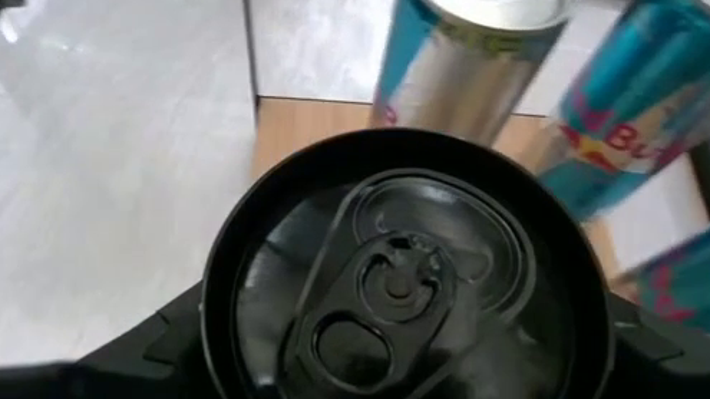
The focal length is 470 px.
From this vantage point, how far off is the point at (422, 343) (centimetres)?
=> Approximately 6 cm.
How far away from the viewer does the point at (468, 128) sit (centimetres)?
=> Approximately 16 cm.
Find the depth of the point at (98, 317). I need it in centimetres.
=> Approximately 25 cm.
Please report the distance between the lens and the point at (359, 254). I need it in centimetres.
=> Approximately 7 cm.
